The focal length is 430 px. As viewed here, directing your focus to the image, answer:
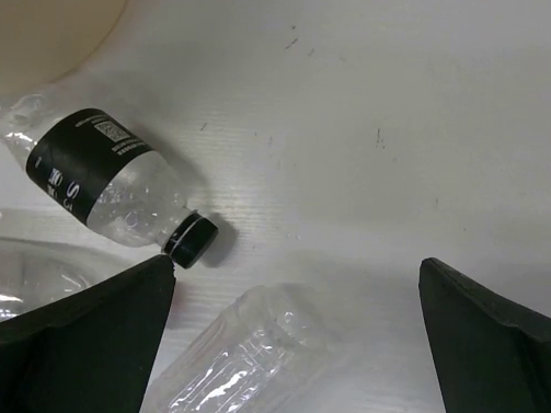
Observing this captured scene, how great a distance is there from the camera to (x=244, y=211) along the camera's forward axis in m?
0.286

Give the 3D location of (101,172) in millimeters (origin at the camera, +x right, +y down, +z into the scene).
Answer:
(-94, -18, 240)

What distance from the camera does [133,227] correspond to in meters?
0.252

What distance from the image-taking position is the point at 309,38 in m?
0.287

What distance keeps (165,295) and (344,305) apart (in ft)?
0.496

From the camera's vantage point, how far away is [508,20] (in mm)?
266

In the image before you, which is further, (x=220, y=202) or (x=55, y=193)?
(x=220, y=202)

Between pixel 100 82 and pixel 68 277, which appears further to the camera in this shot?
pixel 100 82

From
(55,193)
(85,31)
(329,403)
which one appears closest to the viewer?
(55,193)

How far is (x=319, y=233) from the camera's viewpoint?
27.7 cm

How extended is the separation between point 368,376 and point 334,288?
0.193 ft

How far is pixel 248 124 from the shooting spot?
11.40 inches

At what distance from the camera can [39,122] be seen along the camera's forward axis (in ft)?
0.815

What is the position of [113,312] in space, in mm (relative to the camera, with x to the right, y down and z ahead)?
(-40, 26, 110)

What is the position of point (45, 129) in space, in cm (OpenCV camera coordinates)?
(-12.6, -4.2, 24.5)

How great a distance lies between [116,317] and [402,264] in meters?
0.197

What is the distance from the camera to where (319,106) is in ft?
0.928

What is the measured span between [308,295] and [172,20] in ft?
0.685

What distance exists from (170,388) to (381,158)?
203 millimetres

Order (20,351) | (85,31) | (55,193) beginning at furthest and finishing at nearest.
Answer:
(85,31)
(55,193)
(20,351)

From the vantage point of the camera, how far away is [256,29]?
293mm

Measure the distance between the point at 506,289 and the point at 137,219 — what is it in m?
0.226
